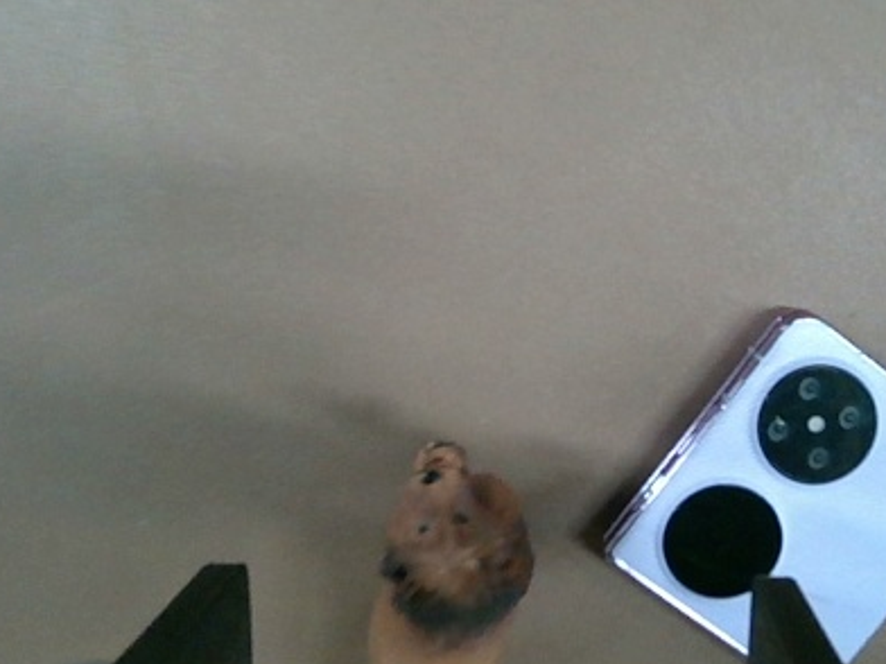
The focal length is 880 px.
Q1. What's the horizontal offset of the lion from the tool tip in this view?
A1. 1.4 centimeters to the left

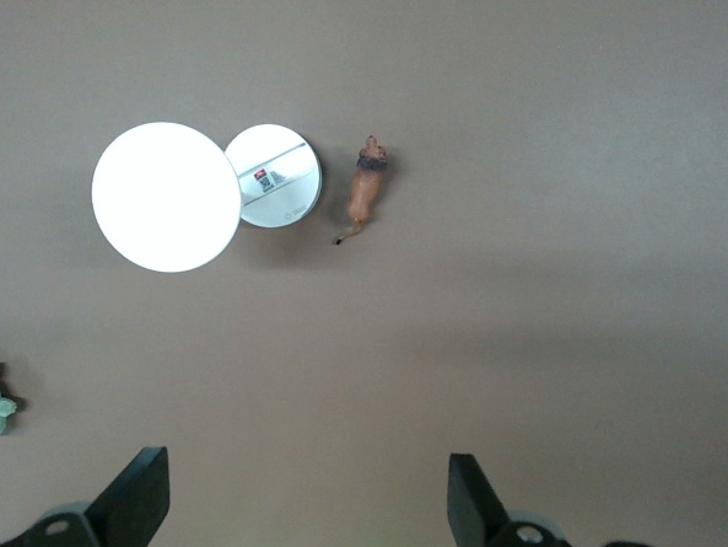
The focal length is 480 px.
Q2. What's the horizontal offset of the lion statue from the tool tip in this view?
a) 4.2 centimeters to the right b) 4.2 centimeters to the left
A2. a

